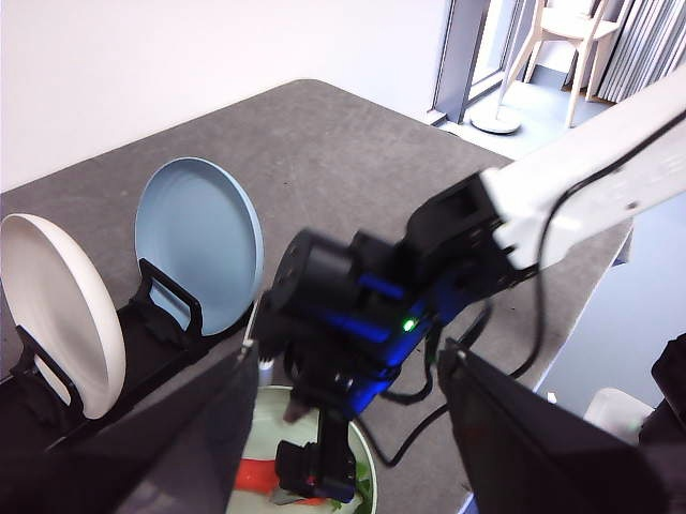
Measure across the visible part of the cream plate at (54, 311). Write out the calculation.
Real size ≈ 19.2 cm
Opposite edges: (15, 214), (111, 407)
Size in pixels = √((111 − 15)² + (407 − 214)²) = 216 px
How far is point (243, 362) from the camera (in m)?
0.115
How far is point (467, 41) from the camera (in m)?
2.228
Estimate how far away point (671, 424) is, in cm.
47.8
